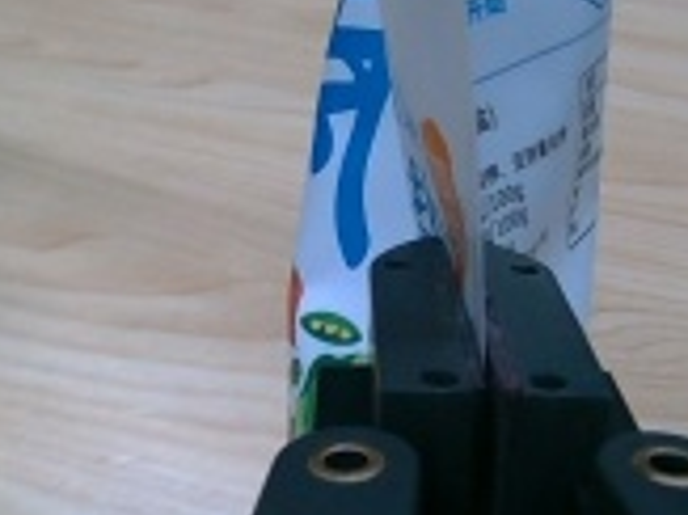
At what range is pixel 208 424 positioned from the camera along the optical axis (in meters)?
0.225

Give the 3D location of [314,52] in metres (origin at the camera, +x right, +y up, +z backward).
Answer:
(-0.011, 0.081, -0.369)

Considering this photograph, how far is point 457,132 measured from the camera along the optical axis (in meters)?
0.090

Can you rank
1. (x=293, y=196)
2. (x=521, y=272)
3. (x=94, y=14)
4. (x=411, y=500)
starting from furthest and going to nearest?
1. (x=94, y=14)
2. (x=293, y=196)
3. (x=521, y=272)
4. (x=411, y=500)

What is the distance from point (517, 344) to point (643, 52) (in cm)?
31.0

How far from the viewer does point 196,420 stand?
22.6cm

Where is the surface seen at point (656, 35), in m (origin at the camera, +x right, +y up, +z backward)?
(0.129, 0.091, -0.376)

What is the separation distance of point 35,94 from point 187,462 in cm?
18.8

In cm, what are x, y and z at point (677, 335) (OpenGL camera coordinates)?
(9.0, -2.1, -24.3)

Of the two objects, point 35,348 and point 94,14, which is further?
point 94,14

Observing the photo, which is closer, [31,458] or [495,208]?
[495,208]

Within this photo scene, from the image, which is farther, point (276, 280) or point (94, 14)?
point (94, 14)

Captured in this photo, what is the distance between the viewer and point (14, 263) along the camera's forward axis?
0.274m

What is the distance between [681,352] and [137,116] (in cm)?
20.5

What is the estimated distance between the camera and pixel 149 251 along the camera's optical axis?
0.910ft

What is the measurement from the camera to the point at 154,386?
0.235 metres

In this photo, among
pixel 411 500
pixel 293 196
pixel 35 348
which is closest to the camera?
pixel 411 500

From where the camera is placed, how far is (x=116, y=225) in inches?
11.27

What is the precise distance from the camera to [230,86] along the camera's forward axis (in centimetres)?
35.1

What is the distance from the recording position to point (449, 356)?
0.278 feet

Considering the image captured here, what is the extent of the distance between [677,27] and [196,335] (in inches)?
9.87

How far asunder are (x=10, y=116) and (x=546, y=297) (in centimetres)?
28.7

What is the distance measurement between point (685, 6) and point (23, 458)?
32.6 centimetres
